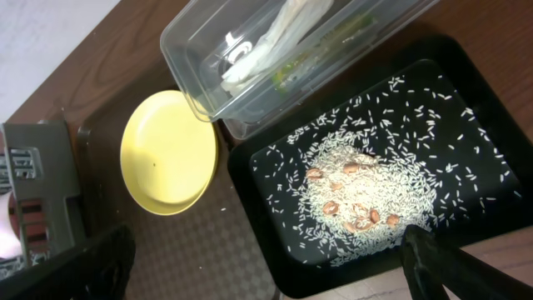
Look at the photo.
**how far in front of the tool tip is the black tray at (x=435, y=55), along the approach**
Estimated 0.219 m.

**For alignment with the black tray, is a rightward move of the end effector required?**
yes

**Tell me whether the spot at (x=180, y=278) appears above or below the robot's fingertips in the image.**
The spot at (x=180, y=278) appears below the robot's fingertips in the image.

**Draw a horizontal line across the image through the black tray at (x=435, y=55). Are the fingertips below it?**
Yes.

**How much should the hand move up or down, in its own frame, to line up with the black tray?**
0.044 m up in the tool frame.

